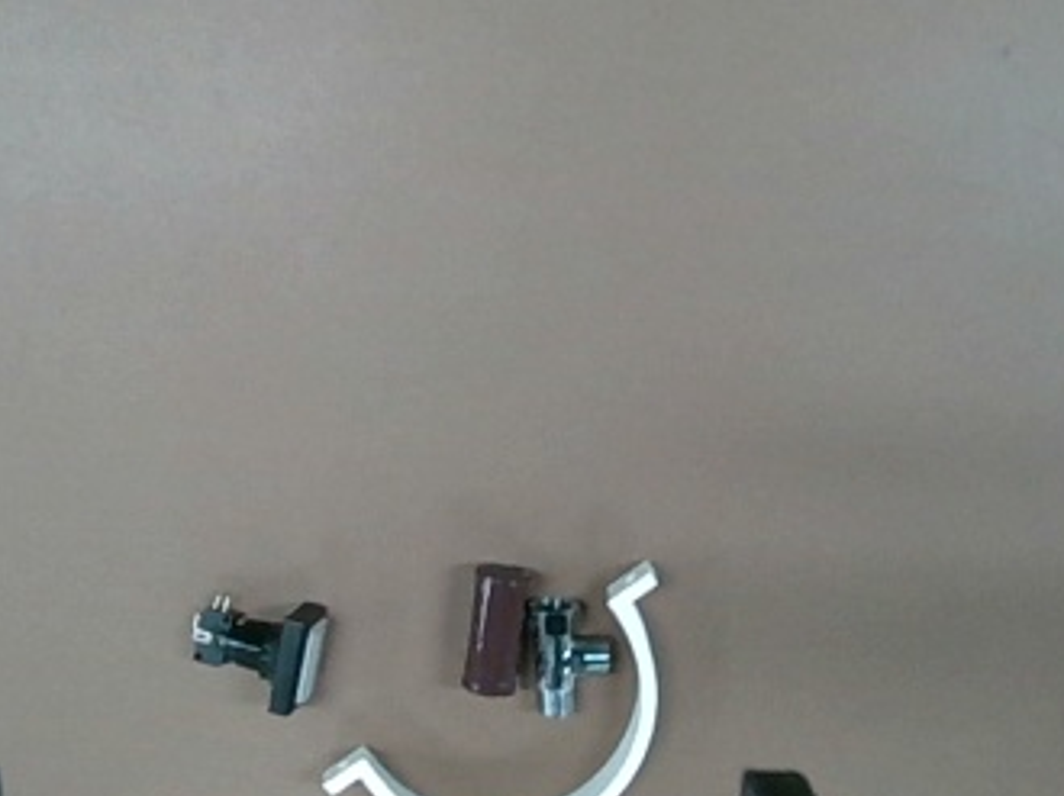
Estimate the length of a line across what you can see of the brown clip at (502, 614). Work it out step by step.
Real span: about 6.4 cm
Endpoints: (493, 693), (509, 565)
Span in pixels = sqrt((509 - 493)^2 + (693 - 565)^2) = 129 px
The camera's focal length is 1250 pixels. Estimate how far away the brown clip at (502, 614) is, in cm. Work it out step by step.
Depth = focal length * real span / span in pixels = 1250 * 6.4 / 129 = 62.0 cm
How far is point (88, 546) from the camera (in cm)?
64.0
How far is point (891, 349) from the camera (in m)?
0.617
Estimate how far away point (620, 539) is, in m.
0.632
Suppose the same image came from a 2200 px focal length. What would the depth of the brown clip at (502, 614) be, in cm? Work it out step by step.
Depth = focal length * real span / span in pixels = 2200 * 6.4 / 129 = 109.1 cm
